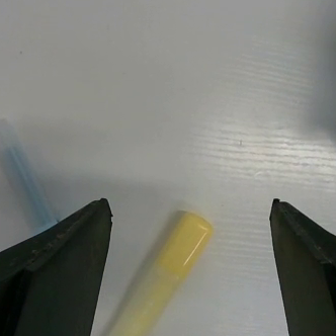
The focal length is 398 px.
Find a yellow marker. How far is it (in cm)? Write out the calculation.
Location: (155, 287)
Opposite edges: (140, 282), (168, 301)
Size in the image = √((168 − 140)² + (301 − 282)²) = 34 px
Actual size ≈ 2.3 cm
Depth = focal length × actual size ÷ size in the image = 398 × 2.3 ÷ 34 = 26.9 cm
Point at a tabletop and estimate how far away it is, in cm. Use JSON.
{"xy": [183, 39], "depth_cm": 27.8}
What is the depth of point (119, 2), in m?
0.27
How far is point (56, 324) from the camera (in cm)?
9.8
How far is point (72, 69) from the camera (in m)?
0.27
